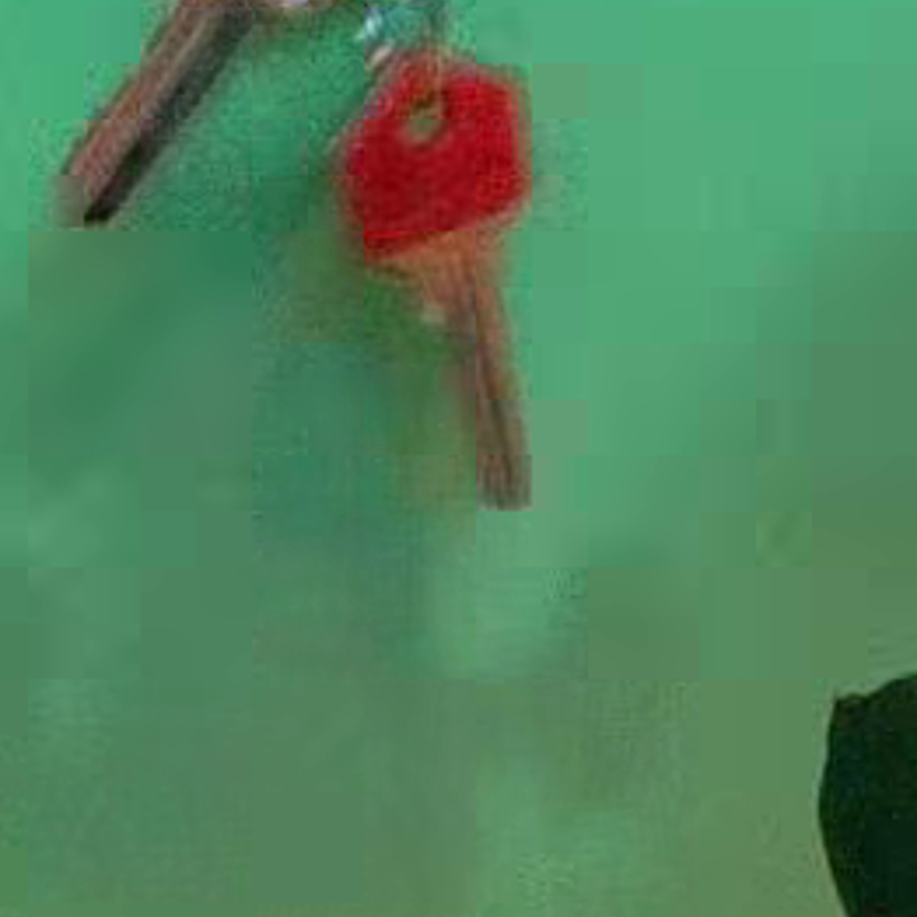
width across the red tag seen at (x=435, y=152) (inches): 0.7
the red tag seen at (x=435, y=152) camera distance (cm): 13.2
